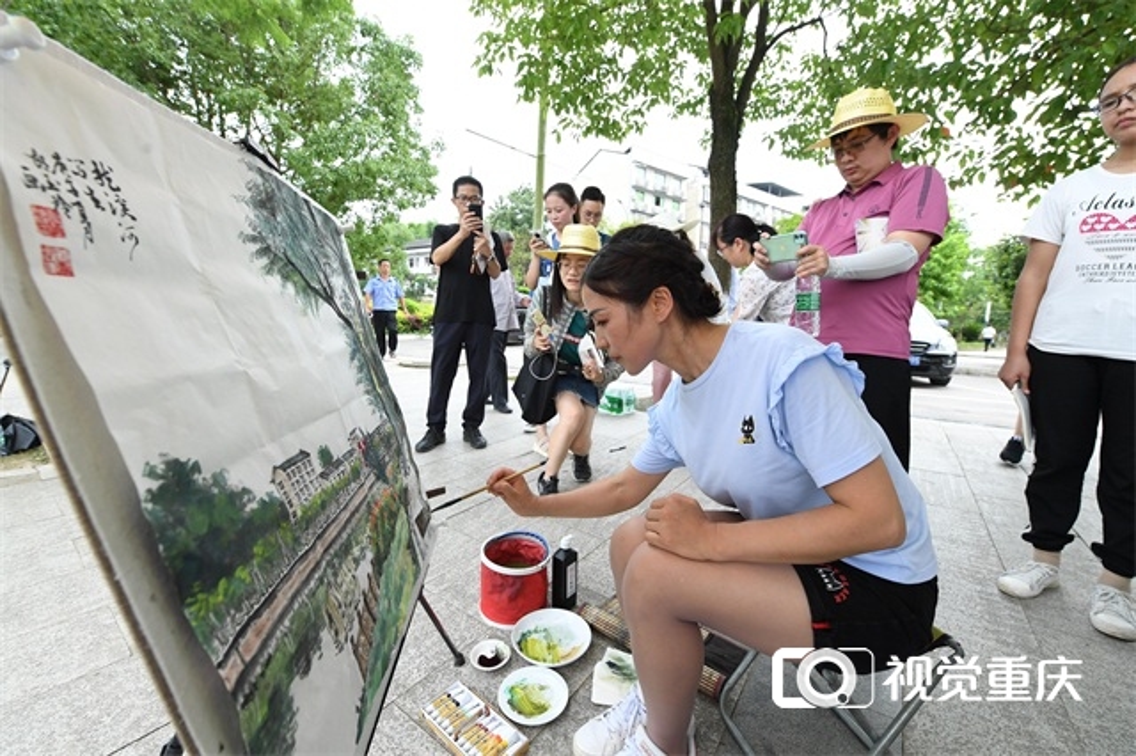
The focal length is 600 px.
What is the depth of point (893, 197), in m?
1.865
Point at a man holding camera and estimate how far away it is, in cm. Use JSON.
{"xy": [460, 311], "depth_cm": 329.0}
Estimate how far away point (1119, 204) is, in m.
1.747
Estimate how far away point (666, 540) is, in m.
1.221
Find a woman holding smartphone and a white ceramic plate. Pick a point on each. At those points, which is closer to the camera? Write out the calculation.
Woman holding smartphone: pixel (544, 265), depth ~ 327.6 cm
White ceramic plate: pixel (552, 636), depth ~ 170.6 cm
Comparison: 170.6 < 327.6
Closer: white ceramic plate
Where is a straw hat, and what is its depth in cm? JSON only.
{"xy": [868, 114], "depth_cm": 179.6}
